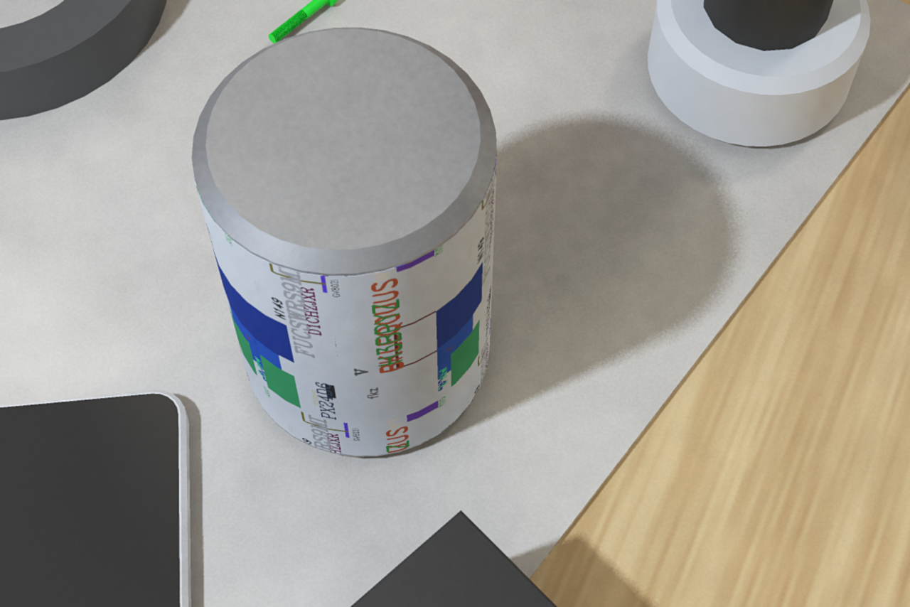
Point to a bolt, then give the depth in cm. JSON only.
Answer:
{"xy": [298, 18], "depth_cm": 50.4}

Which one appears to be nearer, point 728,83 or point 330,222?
point 330,222

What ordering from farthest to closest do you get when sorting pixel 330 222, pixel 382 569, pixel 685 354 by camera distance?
pixel 685 354 → pixel 382 569 → pixel 330 222

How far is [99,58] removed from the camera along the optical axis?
1.593 ft

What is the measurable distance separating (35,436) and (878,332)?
0.840 ft

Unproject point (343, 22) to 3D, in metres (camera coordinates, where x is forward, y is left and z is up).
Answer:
(0.510, 0.039, 0.099)

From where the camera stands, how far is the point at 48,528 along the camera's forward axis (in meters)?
0.406

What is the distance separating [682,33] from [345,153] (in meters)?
0.160

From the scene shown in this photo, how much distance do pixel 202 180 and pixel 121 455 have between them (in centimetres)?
10.9

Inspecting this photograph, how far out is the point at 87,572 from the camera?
400 millimetres

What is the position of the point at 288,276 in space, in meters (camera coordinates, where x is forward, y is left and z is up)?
(0.338, 0.039, 0.006)

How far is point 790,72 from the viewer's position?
0.453 metres

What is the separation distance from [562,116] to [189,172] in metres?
0.126

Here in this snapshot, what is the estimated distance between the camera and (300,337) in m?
0.364

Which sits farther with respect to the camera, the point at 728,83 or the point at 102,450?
the point at 728,83

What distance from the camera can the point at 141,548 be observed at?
1.323 ft

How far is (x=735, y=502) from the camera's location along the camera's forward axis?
42.1cm

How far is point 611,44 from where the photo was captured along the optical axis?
505mm
